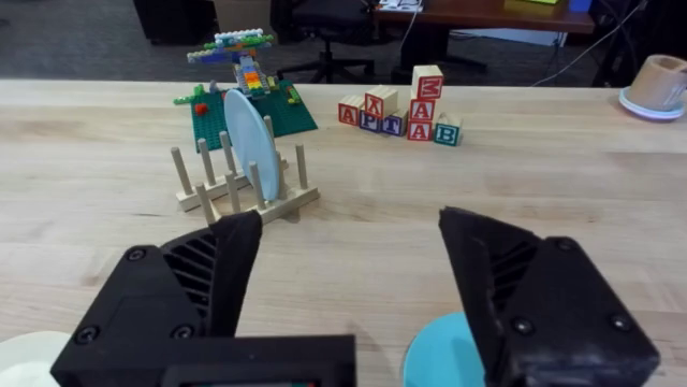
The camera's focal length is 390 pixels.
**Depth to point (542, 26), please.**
about 123.3 cm

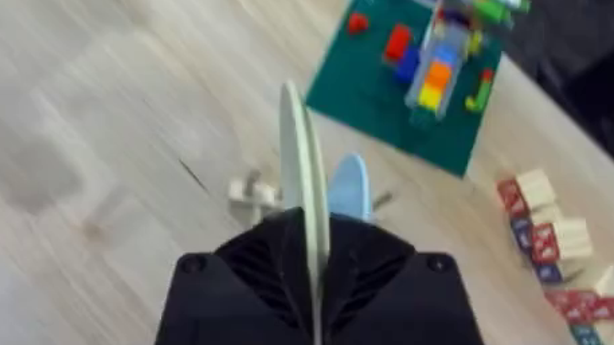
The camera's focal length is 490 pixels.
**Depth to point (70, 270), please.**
about 35.6 cm

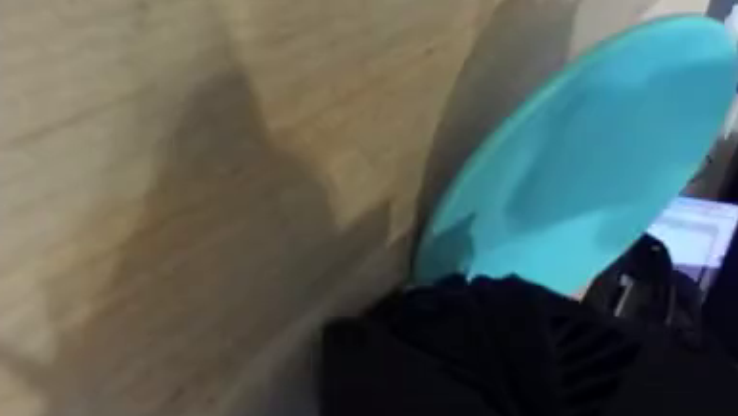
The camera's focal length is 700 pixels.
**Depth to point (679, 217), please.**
about 185.1 cm

